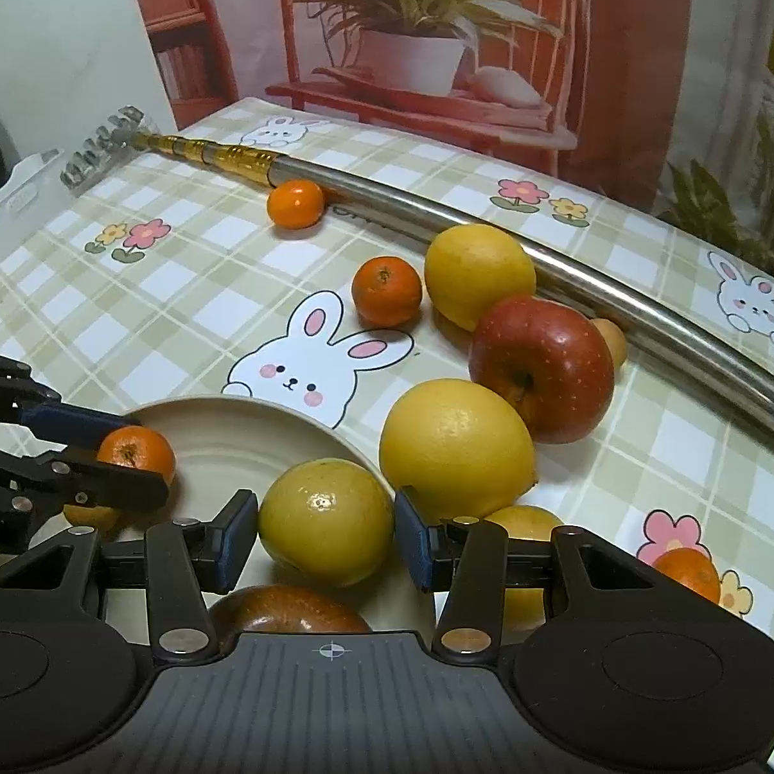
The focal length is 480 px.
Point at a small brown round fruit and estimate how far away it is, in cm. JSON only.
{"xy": [292, 609], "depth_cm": 11.3}
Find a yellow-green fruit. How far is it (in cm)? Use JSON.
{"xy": [324, 517], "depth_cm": 13.2}
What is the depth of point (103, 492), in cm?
16.3
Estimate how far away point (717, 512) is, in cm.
16.5
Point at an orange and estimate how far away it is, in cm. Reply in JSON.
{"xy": [385, 285], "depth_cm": 24.0}
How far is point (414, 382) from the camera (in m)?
0.236
